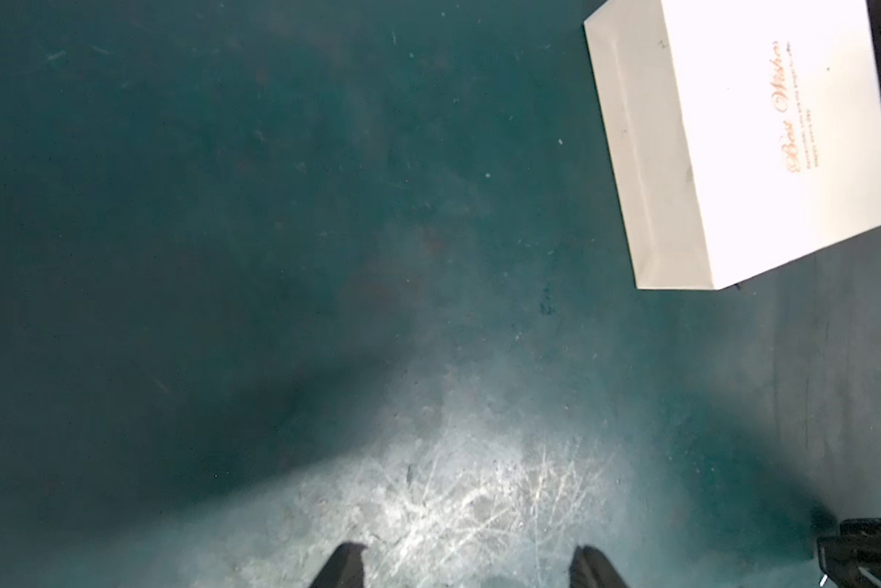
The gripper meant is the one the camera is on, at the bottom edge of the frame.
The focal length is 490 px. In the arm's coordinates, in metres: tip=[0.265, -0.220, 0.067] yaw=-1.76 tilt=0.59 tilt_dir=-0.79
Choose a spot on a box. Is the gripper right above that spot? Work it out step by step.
Box: at (732, 50)
Where the gripper would land: (400, 480)
Error right in the picture ~ 0.095 m
Error up in the picture ~ 0.122 m
Picture right, in the arm's axes = (cos(yaw), sin(yaw)) = (cos(-1.76), sin(-1.76)) = (-0.188, -0.982)
Picture up, in the arm's axes = (-sin(yaw), cos(yaw)) = (0.982, -0.188)
Move = error right * picture right + error up * picture up = 0.095 * (-0.188, -0.982) + 0.122 * (0.982, -0.188) = (0.102, -0.116) m
Goal = tip + move = (0.265, -0.220) + (0.102, -0.116) = (0.367, -0.336) m
Length of the move = sqrt(0.102**2 + (-0.116)**2) = 0.154 m
Lined up (within 0.02 m)? 0.154 >= 0.02, so no
